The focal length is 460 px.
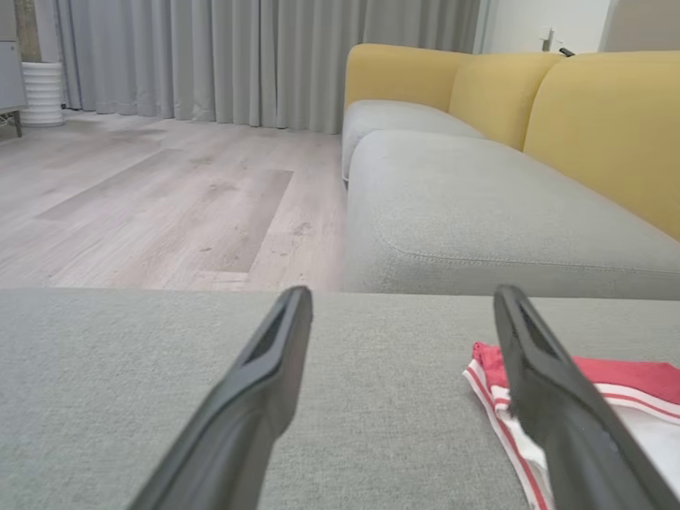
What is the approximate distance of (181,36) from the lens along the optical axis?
341.1 cm

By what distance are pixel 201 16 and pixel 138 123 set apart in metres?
0.89

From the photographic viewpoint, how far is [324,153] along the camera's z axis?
9.326 ft

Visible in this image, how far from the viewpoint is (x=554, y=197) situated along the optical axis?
79.4 cm

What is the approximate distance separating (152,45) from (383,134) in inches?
107.45

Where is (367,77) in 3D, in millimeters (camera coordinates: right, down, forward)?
(171, -1093, 2813)

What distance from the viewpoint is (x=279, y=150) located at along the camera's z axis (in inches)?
111.88

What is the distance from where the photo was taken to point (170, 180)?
6.781ft

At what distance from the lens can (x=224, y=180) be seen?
210.5cm

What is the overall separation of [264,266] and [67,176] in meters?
1.19

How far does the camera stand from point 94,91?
11.652 feet

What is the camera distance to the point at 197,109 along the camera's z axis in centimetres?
358.8

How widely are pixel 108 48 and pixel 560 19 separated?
3058 mm

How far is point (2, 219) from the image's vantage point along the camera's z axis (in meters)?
1.52

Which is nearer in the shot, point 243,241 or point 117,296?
point 117,296

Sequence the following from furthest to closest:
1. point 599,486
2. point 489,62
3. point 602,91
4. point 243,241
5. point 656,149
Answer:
point 489,62, point 243,241, point 602,91, point 656,149, point 599,486

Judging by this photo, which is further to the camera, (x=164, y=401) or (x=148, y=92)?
(x=148, y=92)

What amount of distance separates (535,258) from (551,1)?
6.596 feet

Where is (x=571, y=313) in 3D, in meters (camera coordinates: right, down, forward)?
(0.208, 0.052, 0.387)

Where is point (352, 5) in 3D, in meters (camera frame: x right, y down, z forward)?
(0.091, -1.790, 3.284)

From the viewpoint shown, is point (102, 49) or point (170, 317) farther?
point (102, 49)

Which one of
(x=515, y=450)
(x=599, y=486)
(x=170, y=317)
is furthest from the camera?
(x=170, y=317)

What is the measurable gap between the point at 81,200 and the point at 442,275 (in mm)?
1552
